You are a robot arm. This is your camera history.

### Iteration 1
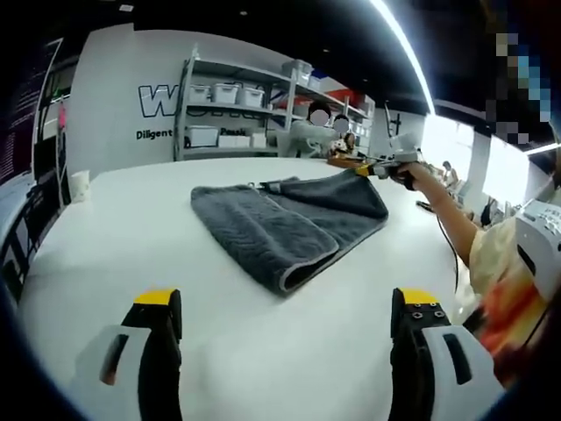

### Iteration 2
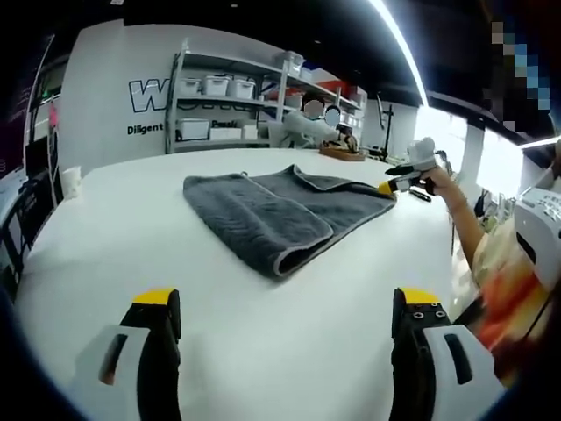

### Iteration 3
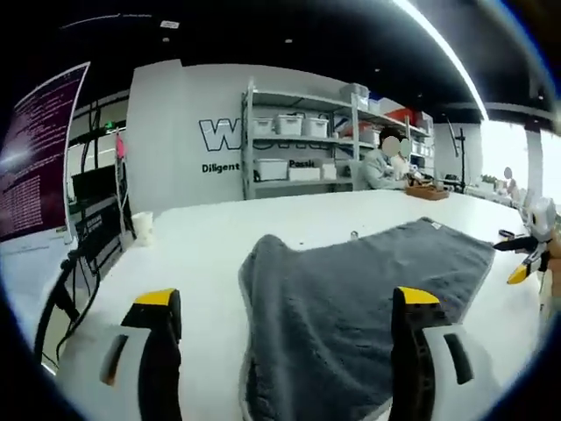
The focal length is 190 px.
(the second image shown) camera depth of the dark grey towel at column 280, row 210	333 mm
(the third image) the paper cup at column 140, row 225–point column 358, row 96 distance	3112 mm
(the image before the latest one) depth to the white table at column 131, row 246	195 mm
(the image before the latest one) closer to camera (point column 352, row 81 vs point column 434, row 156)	point column 434, row 156
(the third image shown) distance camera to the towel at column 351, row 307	216 mm
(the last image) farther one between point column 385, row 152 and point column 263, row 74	point column 263, row 74
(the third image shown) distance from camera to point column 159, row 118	1853 mm
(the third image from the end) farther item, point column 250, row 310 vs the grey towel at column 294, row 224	the grey towel at column 294, row 224
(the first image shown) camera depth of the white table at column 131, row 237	237 mm
